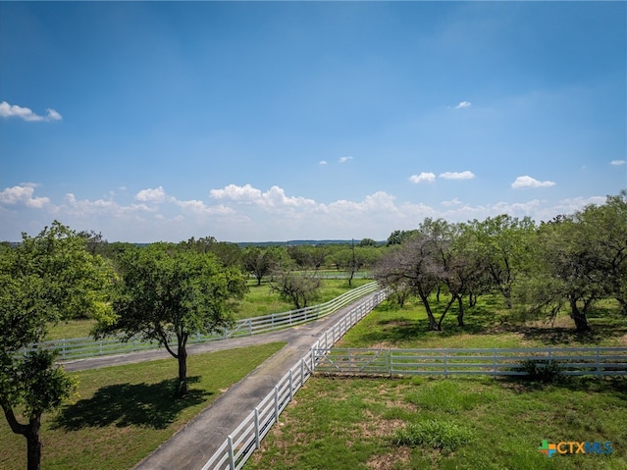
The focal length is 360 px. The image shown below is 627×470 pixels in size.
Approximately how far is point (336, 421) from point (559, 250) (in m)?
15.2

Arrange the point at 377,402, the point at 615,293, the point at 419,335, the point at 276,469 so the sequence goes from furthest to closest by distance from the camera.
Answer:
1. the point at 419,335
2. the point at 615,293
3. the point at 377,402
4. the point at 276,469

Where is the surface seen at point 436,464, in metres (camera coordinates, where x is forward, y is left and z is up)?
(9.77, -3.30, -6.18)

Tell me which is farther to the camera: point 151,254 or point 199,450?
point 151,254

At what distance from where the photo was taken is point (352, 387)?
16.0 metres

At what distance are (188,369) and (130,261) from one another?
7.32 m

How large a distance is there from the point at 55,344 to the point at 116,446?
1327cm

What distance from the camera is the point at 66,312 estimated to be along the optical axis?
996 cm

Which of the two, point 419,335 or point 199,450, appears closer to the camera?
point 199,450

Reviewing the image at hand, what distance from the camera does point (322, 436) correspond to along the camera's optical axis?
38.4 ft

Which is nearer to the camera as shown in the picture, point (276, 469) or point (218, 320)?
point (276, 469)

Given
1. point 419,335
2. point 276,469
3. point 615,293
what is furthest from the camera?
point 419,335

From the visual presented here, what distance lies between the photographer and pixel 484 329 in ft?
82.8

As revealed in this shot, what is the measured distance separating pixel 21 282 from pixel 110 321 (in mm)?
5760

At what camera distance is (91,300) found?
11661 mm

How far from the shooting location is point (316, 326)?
2948 cm

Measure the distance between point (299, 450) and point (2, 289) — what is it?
9177mm

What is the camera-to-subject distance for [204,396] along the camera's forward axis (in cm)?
1564

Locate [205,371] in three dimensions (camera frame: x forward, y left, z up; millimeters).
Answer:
(19128, 5691, -7204)

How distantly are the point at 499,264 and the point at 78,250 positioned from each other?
30883 millimetres

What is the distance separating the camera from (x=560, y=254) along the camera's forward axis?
63.3 ft

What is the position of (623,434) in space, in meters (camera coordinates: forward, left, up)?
(10.38, -8.86, -5.70)

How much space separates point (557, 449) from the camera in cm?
999
